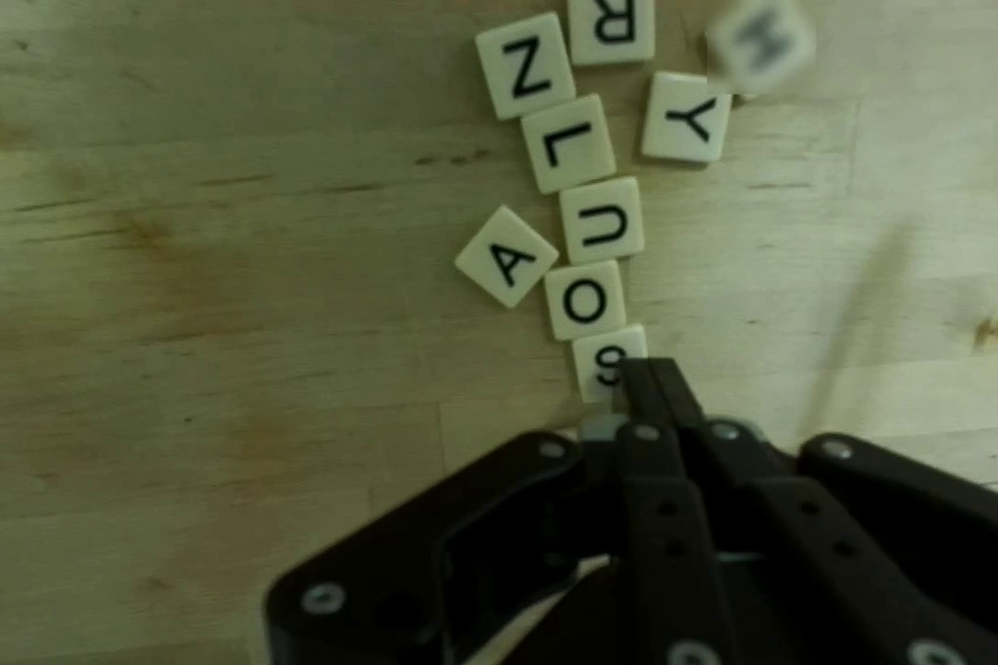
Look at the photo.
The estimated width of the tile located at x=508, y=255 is 18 millimeters.
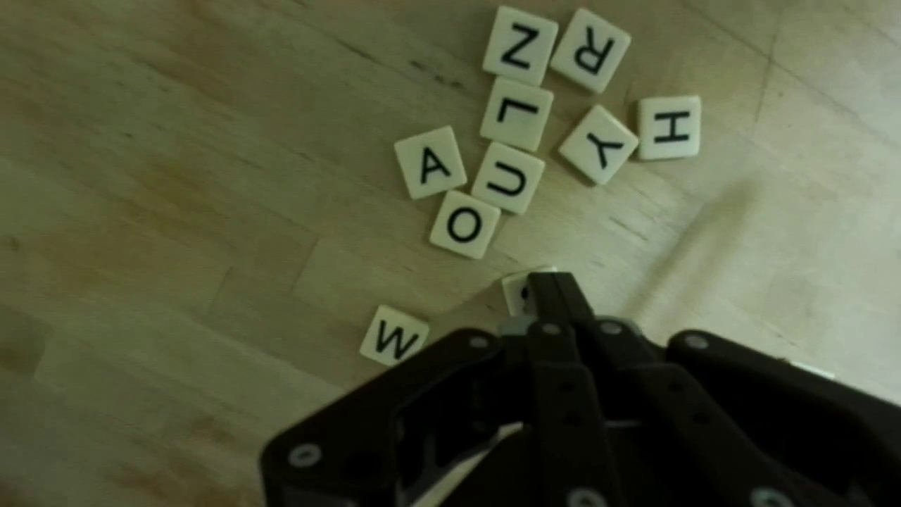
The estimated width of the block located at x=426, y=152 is 18 millimeters.
